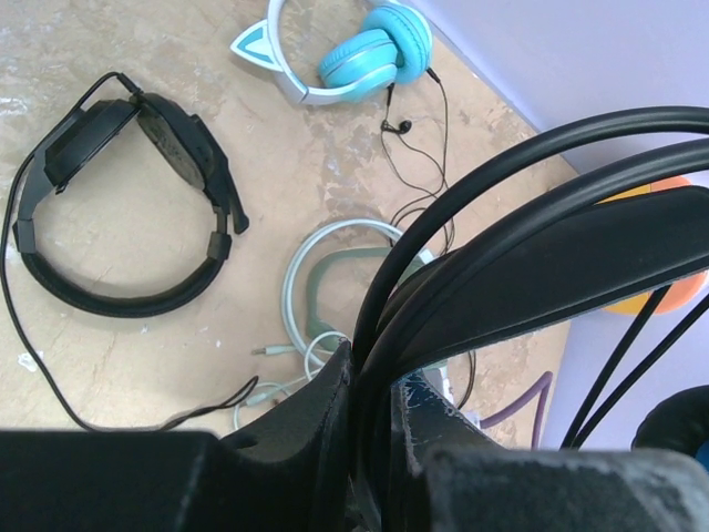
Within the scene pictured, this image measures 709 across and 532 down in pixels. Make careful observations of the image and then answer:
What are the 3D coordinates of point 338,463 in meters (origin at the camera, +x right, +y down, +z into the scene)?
(-0.003, 0.041, 0.098)

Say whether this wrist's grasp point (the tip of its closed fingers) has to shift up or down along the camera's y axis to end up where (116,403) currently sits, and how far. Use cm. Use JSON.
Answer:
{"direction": "down", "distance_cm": 9.9}

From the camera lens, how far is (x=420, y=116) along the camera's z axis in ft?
2.090

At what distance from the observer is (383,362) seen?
0.107 meters

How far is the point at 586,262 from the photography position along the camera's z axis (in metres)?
0.101

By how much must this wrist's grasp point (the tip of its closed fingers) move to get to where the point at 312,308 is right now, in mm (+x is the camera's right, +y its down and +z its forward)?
(-55, 23, 410)

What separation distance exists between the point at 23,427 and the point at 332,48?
0.477 m

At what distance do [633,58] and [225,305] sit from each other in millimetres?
588

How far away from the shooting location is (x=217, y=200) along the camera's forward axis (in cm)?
45.1

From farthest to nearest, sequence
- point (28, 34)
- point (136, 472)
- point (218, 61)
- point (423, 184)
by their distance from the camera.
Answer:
1. point (423, 184)
2. point (218, 61)
3. point (28, 34)
4. point (136, 472)

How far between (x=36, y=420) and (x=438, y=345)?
44.1 centimetres

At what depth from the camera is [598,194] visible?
9.3 cm

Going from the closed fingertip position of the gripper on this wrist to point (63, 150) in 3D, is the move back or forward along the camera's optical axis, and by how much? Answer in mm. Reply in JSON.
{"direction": "forward", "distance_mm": 223}

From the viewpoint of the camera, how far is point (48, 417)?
16.86 inches

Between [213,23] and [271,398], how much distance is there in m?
0.391

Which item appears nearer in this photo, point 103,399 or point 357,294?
point 103,399

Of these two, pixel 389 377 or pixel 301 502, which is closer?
pixel 301 502

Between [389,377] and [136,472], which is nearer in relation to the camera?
[136,472]

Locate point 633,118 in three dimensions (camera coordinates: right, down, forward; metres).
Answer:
(0.064, -0.034, 0.103)

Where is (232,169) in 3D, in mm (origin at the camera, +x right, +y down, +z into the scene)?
(-123, -99, 503)

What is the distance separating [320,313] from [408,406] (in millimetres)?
476

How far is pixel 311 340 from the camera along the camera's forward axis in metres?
0.559

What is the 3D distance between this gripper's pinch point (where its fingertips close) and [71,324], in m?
0.381

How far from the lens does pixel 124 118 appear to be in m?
0.384

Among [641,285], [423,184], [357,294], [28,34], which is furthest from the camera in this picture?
[423,184]

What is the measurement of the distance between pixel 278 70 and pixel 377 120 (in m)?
0.154

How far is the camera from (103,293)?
44.6 centimetres
